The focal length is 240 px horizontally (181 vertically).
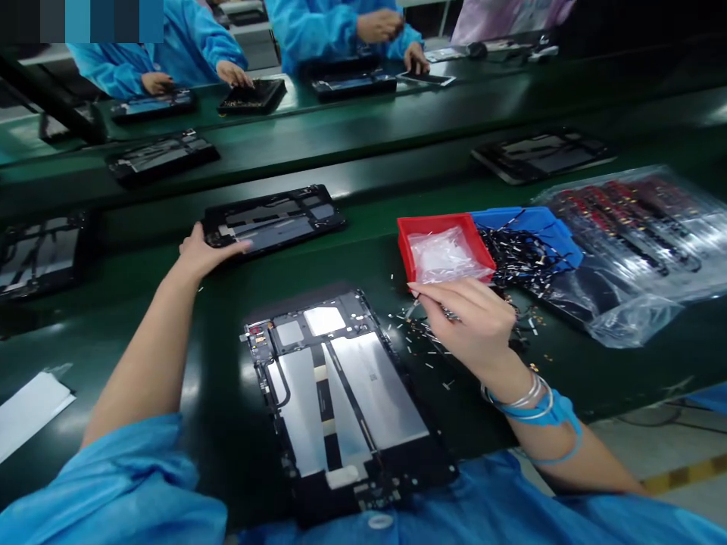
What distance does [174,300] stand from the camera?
0.26 metres

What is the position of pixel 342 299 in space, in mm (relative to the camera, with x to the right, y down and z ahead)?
(-26, 45, 290)

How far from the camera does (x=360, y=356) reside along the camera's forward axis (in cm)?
26.2

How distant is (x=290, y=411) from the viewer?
0.24 meters

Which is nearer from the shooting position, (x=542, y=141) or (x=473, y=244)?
(x=473, y=244)

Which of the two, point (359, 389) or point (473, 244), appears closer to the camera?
point (359, 389)

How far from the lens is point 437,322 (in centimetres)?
22.1

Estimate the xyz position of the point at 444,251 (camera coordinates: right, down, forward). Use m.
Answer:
(0.119, -0.042, 0.357)

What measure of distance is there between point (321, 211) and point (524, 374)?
1.338ft

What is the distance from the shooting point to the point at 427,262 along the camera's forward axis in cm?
32.9

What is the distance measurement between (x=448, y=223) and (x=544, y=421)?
322 mm

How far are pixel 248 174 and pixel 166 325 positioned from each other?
491 mm

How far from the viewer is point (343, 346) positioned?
26.7 cm

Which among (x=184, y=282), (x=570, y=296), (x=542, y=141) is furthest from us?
(x=542, y=141)

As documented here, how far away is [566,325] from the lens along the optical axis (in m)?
0.34

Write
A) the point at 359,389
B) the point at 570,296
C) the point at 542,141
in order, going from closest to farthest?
the point at 359,389, the point at 570,296, the point at 542,141

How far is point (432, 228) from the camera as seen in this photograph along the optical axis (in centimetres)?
38.2

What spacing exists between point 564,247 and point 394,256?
228mm

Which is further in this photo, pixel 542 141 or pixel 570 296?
pixel 542 141

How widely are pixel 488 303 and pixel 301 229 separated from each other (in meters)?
0.32

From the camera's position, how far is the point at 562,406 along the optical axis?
8.66 inches

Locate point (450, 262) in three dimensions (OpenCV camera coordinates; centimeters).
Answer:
(12.4, -1.8, 34.4)

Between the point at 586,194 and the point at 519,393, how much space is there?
424 mm
